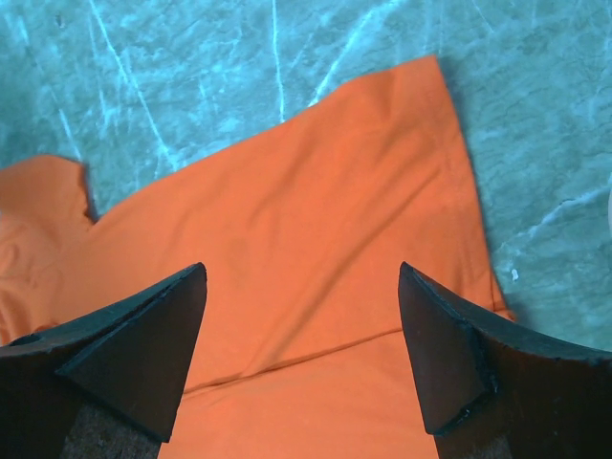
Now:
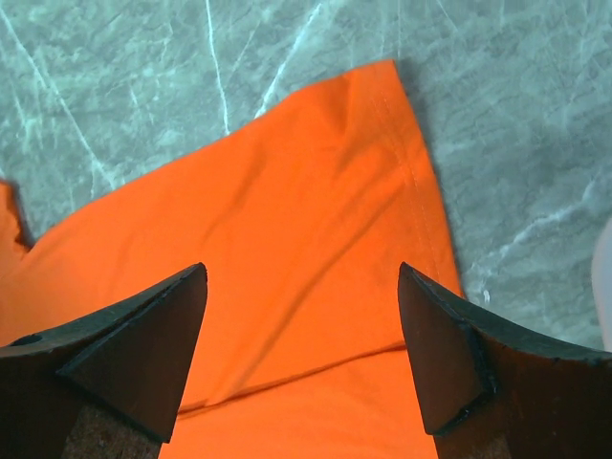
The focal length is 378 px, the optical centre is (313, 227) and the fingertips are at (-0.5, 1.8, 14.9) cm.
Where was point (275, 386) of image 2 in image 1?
[308, 360]
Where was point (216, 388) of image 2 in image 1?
[251, 361]
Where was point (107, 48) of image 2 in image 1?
[184, 48]
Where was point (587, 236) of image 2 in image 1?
out of view
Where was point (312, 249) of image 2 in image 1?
[352, 225]
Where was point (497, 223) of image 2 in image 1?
[526, 205]
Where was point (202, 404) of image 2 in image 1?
[236, 377]
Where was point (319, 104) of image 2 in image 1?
[366, 94]
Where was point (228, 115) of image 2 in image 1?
[284, 105]
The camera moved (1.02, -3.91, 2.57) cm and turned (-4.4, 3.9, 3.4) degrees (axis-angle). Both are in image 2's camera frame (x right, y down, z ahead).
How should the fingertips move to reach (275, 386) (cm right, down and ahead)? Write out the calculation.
In image 1: (308, 360)
Lens distortion: small
Without the rotation = (308, 360) rotated by (4.4, -3.9, -3.4) degrees = (290, 329)
Shift in y = 329 − 386 = -57 px
Pixels from centre = 329 − 227 = 102 px
Depth = (focal length × move down − pixels from centre × move ahead) ÷ shift = (378 × (-3.91) − 102 × 2.57) ÷ (-57) = (-1477.98 − 262.14) ÷ (-57) = -1740.12 ÷ (-57) = 30.5 cm
Right of the camera = (x − centre x) × depth ÷ focal length = (275 − 313) × 30.5 ÷ 378 = -3.1 cm
Down from the camera = (y − centre y) × depth ÷ focal length = (386 − 227) × 30.5 ÷ 378 = 12.8 cm
Offset = (right, down, depth) − fingertips = (-3.1, 12.8, 30.5) − (-0.5, 1.8, 14.9) = (-2.6, 11.0, 15.6) cm
If I closed now, would that point be between the fingertips? no
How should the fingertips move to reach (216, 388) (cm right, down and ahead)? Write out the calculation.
In image 1: (251, 361)
Lens distortion: small
Without the rotation = (251, 361) rotated by (4.4, -3.9, -3.4) degrees = (233, 335)
Shift in y = 335 − 388 = -53 px
Pixels from centre = 335 − 227 = 108 px
Depth = (focal length × move down − pixels from centre × move ahead) ÷ shift = (378 × (-3.91) − 108 × 2.57) ÷ (-53) = (-1477.98 − 277.56) ÷ (-53) = -1755.54 ÷ (-53) = 33.1 cm
Right of the camera ≈ -8.6 cm
Down from the camera ≈ 14.3 cm
Offset = (right, down, depth) − fingertips = (-8.6, 14.3, 33.1) − (-0.5, 1.8, 14.9) = (-8.1, 12.5, 18.2) cm
If I closed now, would that point be between the fingertips? no
